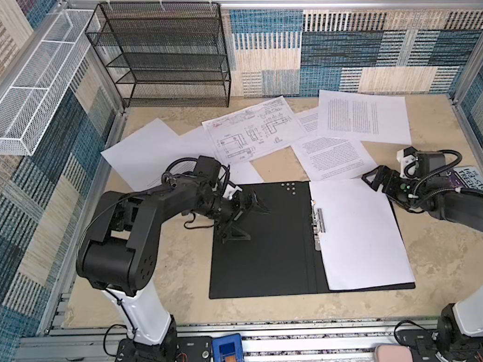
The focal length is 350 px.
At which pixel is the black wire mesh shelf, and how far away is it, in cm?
(157, 54), 112.8 cm
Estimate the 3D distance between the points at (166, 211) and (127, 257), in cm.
11.1
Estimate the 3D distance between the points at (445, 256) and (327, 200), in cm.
32.2
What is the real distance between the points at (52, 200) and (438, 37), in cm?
118.3
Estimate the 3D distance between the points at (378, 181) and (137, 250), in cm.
59.1
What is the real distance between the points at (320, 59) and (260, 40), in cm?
21.2
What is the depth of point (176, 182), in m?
0.679
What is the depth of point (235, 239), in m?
0.887
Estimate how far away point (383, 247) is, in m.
0.896
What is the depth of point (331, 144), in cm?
110.9
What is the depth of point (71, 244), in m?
0.969
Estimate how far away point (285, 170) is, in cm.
105.1
